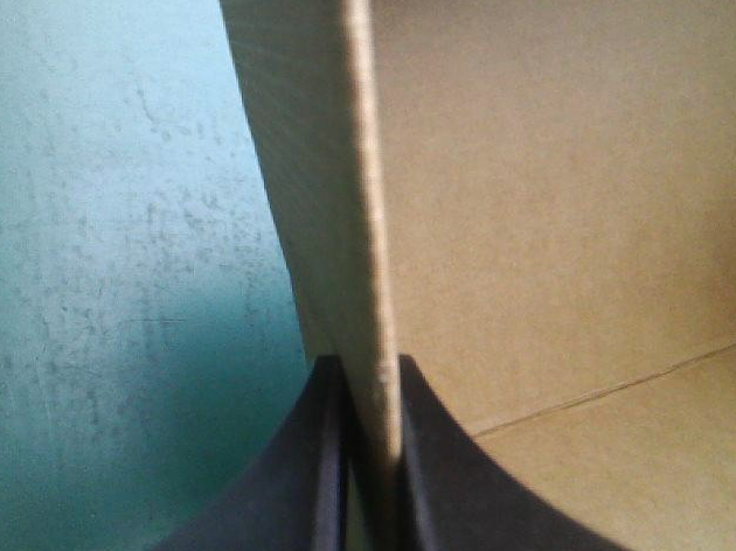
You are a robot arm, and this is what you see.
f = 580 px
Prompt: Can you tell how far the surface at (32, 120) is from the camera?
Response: 30 cm

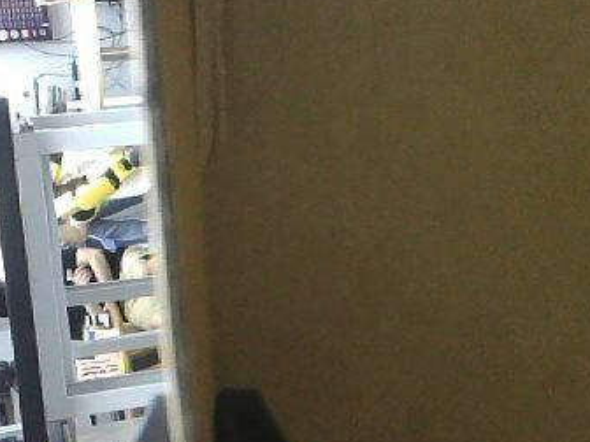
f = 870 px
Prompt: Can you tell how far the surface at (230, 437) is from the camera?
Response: 10 cm

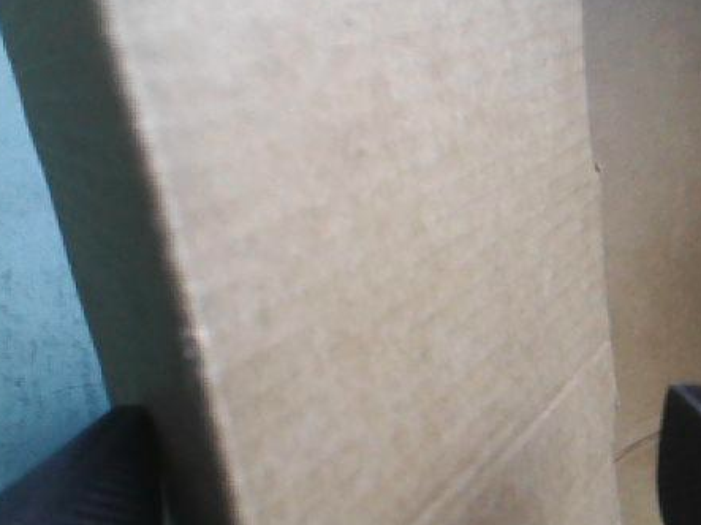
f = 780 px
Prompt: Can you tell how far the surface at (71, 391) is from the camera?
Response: 35 cm

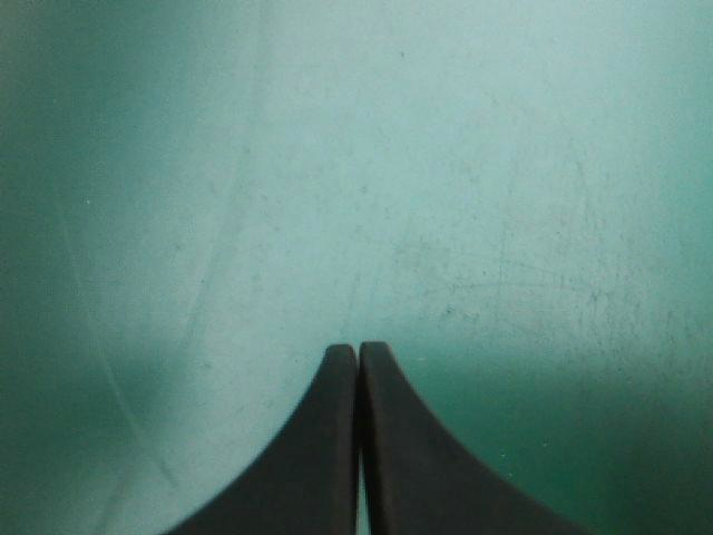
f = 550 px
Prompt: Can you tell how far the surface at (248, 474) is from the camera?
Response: 7 cm

